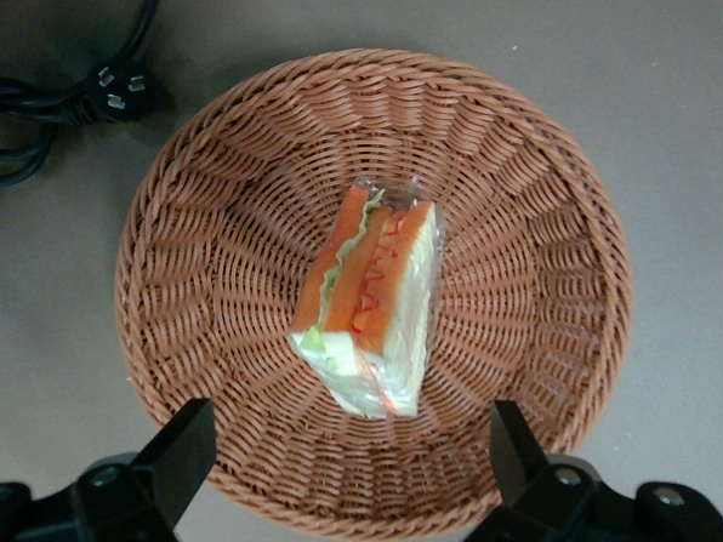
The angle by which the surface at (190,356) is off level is 57°.
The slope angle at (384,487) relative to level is 60°.
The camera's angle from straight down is 14°.
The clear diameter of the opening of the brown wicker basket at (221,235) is 27.2 cm.
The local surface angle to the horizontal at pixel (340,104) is 57°.
